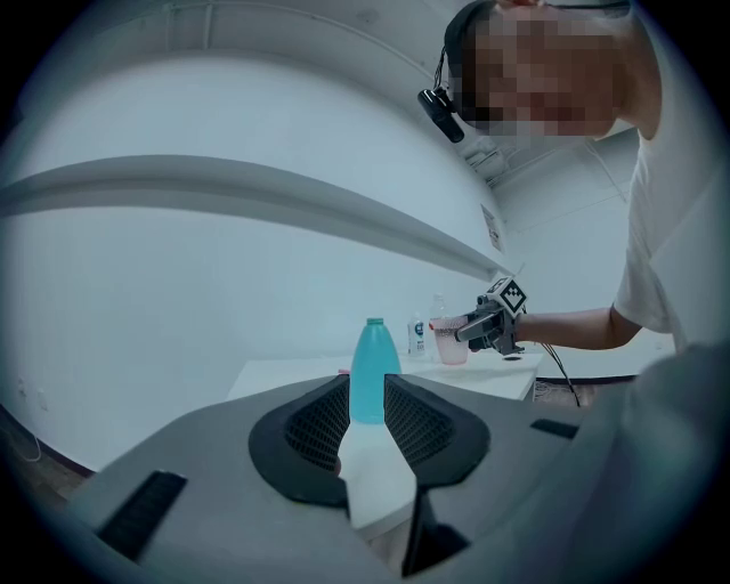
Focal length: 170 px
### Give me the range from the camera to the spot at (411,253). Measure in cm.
Estimated at 112.5 cm.

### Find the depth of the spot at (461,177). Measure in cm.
Its depth is about 168.8 cm.

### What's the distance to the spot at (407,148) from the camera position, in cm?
117.1 cm from the camera.

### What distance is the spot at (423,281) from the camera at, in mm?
Roughly 1142 mm.

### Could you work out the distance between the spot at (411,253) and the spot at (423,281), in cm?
Estimated: 20.5 cm.

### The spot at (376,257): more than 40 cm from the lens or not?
Yes.

